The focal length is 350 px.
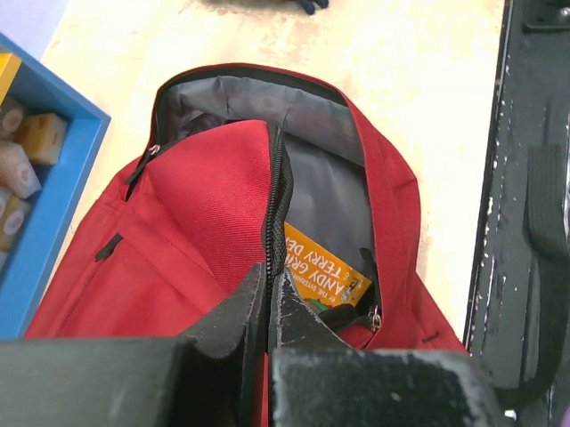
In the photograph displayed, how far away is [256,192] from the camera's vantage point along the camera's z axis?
176mm

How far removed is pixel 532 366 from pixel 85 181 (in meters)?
0.548

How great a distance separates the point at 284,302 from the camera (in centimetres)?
10.0

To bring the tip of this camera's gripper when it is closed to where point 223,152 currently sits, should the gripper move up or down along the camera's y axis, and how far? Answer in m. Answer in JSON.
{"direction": "up", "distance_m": 0.062}

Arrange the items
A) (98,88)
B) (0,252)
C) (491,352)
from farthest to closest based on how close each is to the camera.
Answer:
(98,88) → (0,252) → (491,352)

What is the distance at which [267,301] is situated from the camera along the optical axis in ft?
0.350

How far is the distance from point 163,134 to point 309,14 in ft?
0.856

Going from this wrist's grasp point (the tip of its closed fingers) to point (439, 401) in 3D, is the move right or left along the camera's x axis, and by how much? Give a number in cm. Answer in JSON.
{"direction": "right", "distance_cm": 2.1}

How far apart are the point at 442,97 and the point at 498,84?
5.8cm

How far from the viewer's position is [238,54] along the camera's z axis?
476mm

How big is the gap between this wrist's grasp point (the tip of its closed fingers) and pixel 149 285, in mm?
189

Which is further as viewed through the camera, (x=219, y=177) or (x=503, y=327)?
(x=503, y=327)

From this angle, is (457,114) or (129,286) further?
(457,114)

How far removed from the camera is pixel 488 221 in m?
0.328

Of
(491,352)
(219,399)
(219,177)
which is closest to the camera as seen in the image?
(219,399)

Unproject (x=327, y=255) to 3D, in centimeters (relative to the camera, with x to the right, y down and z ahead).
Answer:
(3.2, 3.5, 30.8)

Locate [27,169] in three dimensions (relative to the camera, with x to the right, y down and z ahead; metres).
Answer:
(-0.345, -0.062, 0.450)

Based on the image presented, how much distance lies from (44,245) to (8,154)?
0.122m

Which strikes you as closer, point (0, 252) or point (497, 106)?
point (497, 106)

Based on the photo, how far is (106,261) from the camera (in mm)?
318

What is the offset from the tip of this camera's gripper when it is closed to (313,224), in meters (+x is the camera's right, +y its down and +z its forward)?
(0.030, -0.016, 0.201)

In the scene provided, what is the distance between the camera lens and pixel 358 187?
0.345 metres

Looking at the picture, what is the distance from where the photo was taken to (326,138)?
1.103 ft

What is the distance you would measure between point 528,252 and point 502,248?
0.067 feet

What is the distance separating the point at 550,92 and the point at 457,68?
0.095 m

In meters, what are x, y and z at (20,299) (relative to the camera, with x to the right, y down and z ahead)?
(-0.337, 0.104, 0.429)

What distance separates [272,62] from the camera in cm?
45.6
